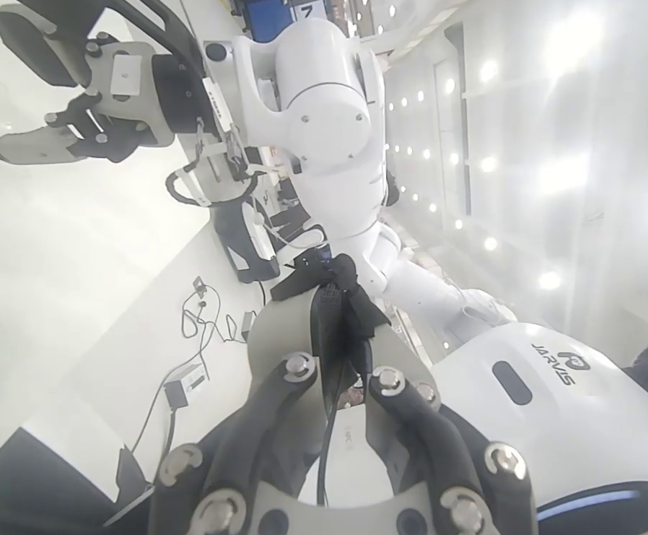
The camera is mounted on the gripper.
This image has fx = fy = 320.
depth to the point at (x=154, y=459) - 1.33 meters
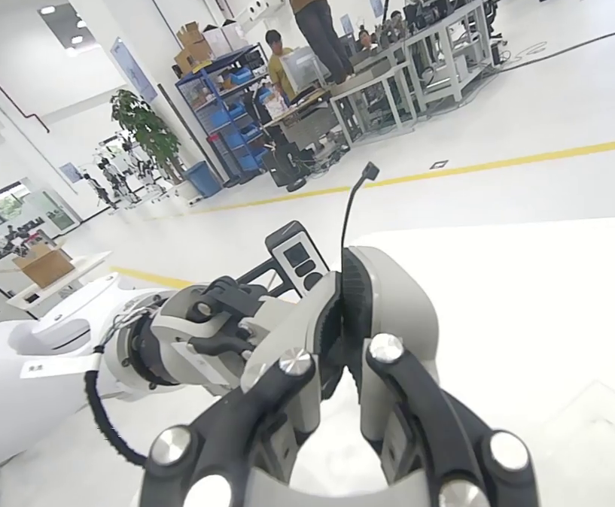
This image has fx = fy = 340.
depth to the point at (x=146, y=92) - 5.29 meters
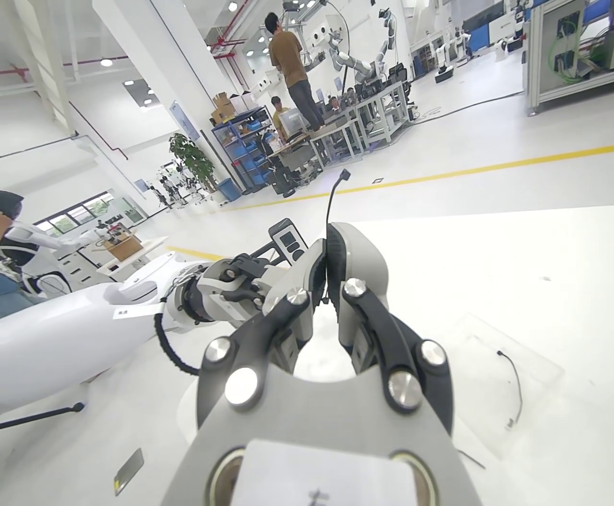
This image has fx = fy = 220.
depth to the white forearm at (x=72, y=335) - 0.21 meters
